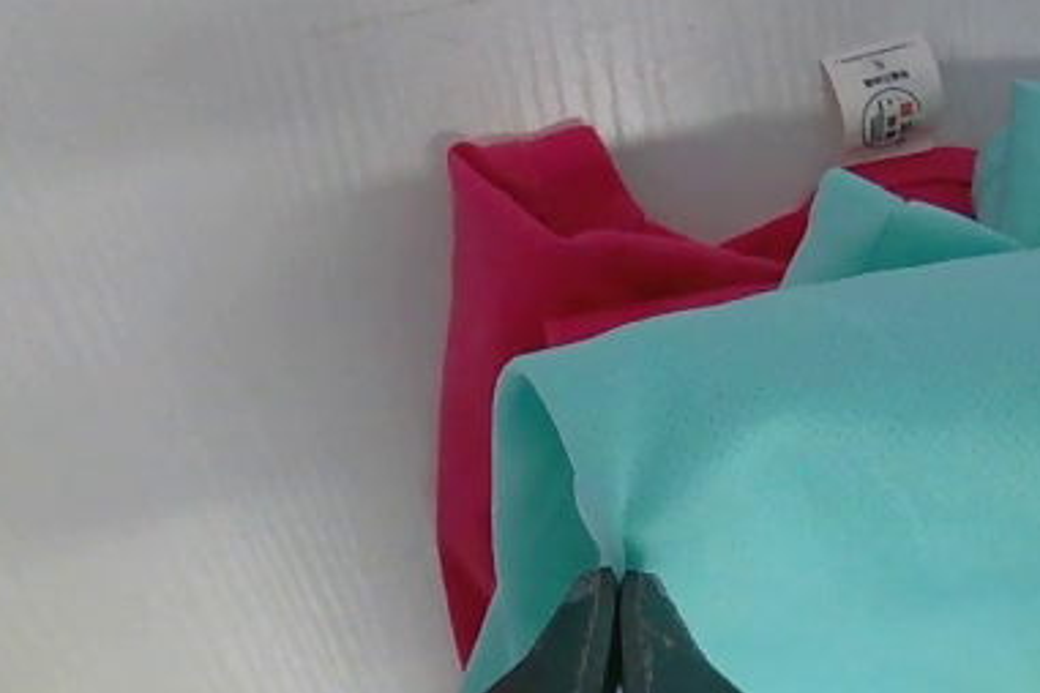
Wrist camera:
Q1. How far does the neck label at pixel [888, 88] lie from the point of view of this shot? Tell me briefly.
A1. Looking through the camera, the neck label at pixel [888, 88] is about 24.9 cm away.

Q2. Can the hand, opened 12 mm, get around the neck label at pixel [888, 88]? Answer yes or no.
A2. No.

